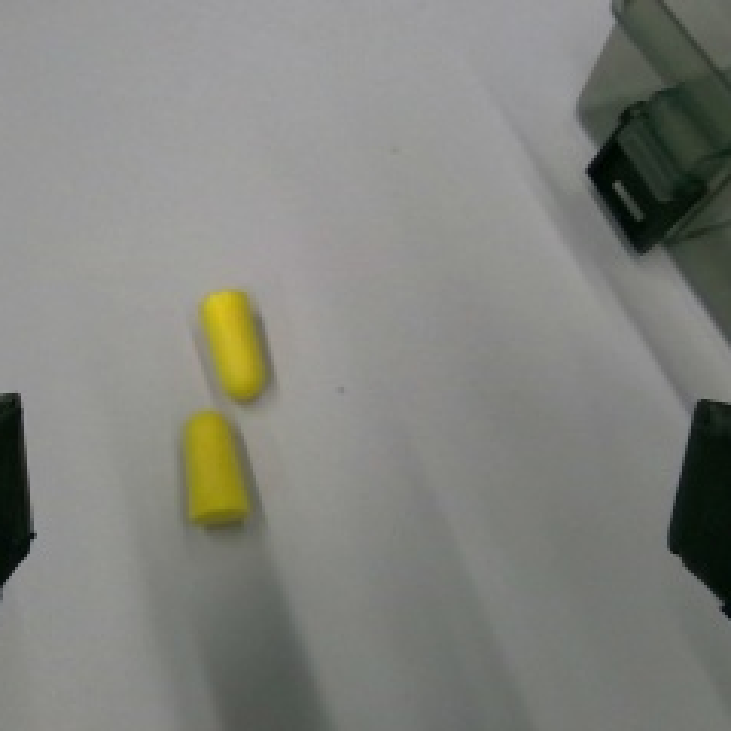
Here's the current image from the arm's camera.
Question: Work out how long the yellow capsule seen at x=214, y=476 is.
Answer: 2.4 centimetres

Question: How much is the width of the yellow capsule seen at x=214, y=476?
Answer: 1.1 centimetres

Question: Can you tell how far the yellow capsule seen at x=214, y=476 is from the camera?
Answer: 13.8 centimetres

